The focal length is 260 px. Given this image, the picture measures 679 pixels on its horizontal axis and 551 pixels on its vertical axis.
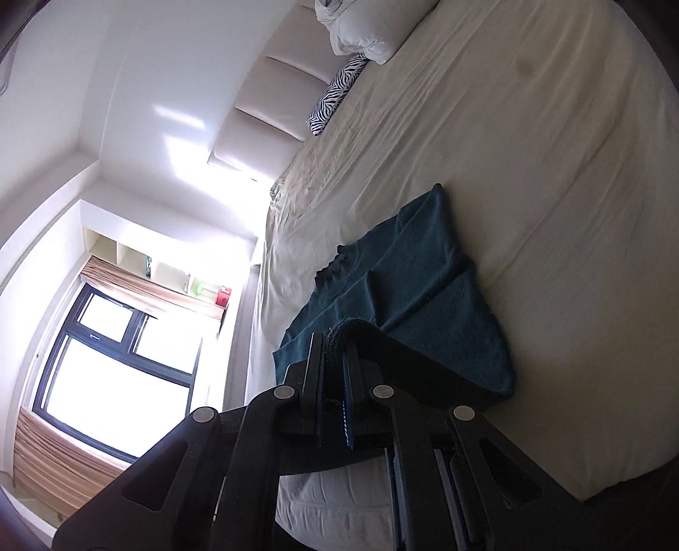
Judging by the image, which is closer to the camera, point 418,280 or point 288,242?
point 418,280

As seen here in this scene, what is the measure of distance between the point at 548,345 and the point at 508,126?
0.275 meters

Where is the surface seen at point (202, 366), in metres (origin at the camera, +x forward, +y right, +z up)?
(2.222, -1.266, -0.941)

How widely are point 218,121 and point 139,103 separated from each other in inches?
33.09

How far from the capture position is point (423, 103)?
45.8cm

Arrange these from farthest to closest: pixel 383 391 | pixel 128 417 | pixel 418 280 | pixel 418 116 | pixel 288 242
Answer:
pixel 128 417 → pixel 288 242 → pixel 418 116 → pixel 418 280 → pixel 383 391

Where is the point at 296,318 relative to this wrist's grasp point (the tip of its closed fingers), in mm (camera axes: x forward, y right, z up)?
(509, -87, -82)

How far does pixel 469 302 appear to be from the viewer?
24.4 cm

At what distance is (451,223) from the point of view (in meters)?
0.309

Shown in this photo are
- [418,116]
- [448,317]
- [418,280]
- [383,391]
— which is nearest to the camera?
[383,391]

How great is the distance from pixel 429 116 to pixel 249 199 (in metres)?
2.012

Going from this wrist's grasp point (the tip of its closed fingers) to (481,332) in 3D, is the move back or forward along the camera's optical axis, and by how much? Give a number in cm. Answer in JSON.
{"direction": "forward", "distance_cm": 9.2}

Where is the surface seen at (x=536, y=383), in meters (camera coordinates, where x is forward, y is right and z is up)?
(0.152, 0.170, -0.094)

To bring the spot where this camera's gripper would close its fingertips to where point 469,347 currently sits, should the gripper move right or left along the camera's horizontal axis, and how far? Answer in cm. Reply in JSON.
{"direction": "right", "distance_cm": 13.6}

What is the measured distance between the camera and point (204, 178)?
2009mm

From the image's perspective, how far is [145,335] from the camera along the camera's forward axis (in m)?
2.141

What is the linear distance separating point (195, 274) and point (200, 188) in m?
0.813

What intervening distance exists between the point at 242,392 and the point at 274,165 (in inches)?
62.85

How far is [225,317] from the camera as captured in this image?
229.6 centimetres

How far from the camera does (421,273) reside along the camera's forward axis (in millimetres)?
329

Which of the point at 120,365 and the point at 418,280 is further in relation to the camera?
the point at 120,365

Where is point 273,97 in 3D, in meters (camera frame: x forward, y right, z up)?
(1.480, -0.394, 1.183)

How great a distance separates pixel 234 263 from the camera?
2.319m

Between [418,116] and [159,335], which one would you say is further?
[159,335]

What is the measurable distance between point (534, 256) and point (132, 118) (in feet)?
8.866

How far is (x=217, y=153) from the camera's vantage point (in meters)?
1.755

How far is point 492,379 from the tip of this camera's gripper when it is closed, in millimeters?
169
